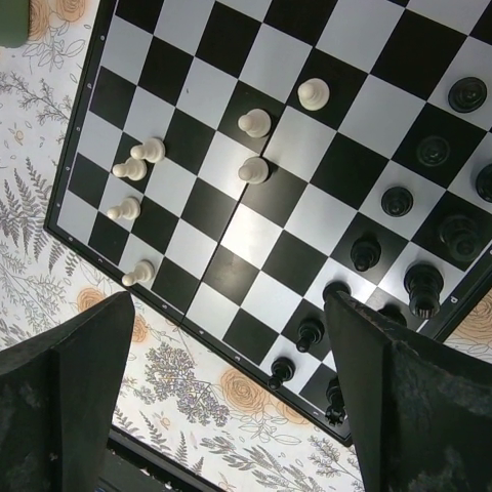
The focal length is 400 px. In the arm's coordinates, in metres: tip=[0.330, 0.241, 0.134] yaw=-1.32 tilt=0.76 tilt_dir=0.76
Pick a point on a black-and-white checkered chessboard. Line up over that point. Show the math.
Black-and-white checkered chessboard: pixel (244, 256)
Going straight down, the gripper lands at: (302, 247)
Offset right in the picture ≈ -0.038 m
Offset up in the picture ≈ -0.010 m
Picture right, in the arm's axes = (cos(yaw), sin(yaw)) = (cos(-1.32), sin(-1.32)) = (0.248, -0.969)
Picture up, in the arm's axes = (-sin(yaw), cos(yaw)) = (0.969, 0.248)
Move = offset right × picture right + offset up × picture up = -0.038 × (0.248, -0.969) + (-0.010) × (0.969, 0.248) = (-0.019, 0.034) m
Target = tip + move = (0.330, 0.241) + (-0.019, 0.034) = (0.311, 0.275) m
Distance to move = √((-0.019)² + 0.034²) = 0.039 m
Lined up to begin with (within 0.02 m)? 0.039 ≥ 0.02, so no
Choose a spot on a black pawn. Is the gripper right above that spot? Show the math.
Black pawn: pixel (283, 368)
Going straight down, the gripper lands at: (302, 247)
Offset right in the picture ≈ -0.010 m
Offset up in the picture ≈ -0.082 m
Picture right, in the arm's axes = (cos(yaw), sin(yaw)) = (cos(-1.32), sin(-1.32)) = (0.248, -0.969)
Picture up, in the arm's axes = (-sin(yaw), cos(yaw)) = (0.969, 0.248)
Move = offset right × picture right + offset up × picture up = -0.010 × (0.248, -0.969) + (-0.082) × (0.969, 0.248) = (-0.082, -0.011) m
Target = tip + move = (0.330, 0.241) + (-0.082, -0.011) = (0.248, 0.230) m
Distance to move = √((-0.082)² + (-0.011)²) = 0.083 m
Lined up (within 0.02 m)? 0.083 ≥ 0.02, so no
